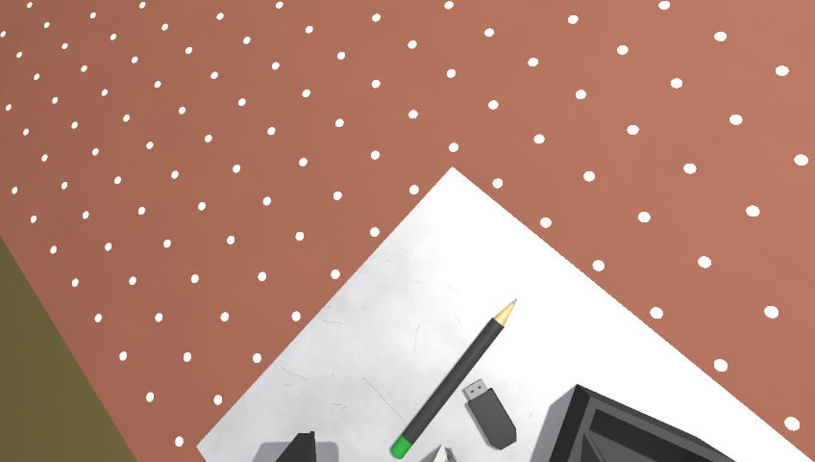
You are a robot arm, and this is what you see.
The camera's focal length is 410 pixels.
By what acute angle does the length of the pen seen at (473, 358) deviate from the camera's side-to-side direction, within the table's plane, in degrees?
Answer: 51
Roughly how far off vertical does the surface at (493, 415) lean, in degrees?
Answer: 90
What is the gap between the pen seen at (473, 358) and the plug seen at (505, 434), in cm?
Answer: 0.4
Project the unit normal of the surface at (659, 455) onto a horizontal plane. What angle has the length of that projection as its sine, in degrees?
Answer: 0
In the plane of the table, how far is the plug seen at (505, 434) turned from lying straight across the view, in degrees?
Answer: 60
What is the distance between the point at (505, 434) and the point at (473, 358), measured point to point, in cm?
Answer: 5.4
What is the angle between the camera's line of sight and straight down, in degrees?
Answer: 17
